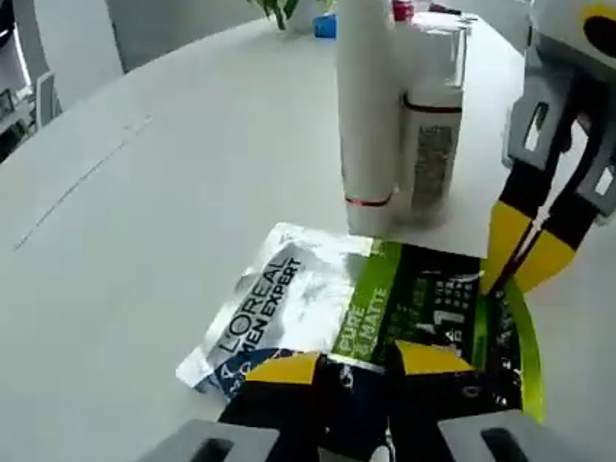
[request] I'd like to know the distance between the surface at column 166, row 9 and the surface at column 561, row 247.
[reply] 3602 millimeters
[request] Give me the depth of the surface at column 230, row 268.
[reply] 189 millimeters
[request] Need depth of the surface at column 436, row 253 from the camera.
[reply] 164 millimeters
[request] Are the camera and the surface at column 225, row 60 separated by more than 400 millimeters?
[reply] yes
